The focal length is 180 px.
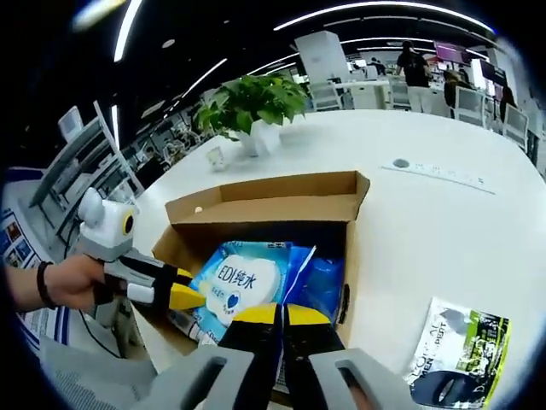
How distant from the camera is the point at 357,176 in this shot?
251mm

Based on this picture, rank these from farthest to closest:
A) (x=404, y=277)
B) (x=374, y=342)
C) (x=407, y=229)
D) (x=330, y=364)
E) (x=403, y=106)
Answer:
(x=403, y=106), (x=407, y=229), (x=404, y=277), (x=374, y=342), (x=330, y=364)

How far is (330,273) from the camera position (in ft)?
0.508

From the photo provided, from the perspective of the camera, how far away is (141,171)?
6.170ft

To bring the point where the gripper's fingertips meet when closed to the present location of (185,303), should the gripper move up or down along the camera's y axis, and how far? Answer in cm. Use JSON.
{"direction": "down", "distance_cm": 3.7}

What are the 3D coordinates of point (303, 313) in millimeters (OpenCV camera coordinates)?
(12, 52, 90)

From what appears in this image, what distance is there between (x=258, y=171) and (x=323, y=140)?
0.792ft

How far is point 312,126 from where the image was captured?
707mm

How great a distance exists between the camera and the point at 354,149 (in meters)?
0.439

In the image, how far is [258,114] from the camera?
0.450 metres

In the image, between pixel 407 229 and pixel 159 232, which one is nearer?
pixel 407 229

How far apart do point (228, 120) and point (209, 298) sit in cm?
51.4

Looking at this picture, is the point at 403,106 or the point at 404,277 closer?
the point at 404,277

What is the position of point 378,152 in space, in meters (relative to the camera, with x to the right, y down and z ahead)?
(0.248, -0.172, 0.391)

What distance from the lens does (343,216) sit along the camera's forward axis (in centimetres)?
16.6

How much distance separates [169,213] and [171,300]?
6.89 inches

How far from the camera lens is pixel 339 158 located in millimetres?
424

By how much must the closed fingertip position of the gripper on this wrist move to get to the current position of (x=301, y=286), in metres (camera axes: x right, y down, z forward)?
(0.003, -0.008, -0.007)

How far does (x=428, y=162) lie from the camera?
29.9 cm

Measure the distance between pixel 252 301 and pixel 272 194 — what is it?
24.2 cm

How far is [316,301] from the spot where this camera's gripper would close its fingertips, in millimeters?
28

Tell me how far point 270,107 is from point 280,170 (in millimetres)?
214

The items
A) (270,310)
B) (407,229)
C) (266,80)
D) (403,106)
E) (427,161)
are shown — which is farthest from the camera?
(403,106)

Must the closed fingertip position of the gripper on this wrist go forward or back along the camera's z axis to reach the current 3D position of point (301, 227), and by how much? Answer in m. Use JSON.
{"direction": "forward", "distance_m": 0.051}

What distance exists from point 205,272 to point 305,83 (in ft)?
19.162

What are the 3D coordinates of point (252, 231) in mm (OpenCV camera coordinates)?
(-33, 13, 209)

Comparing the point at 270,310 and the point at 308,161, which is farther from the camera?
the point at 308,161
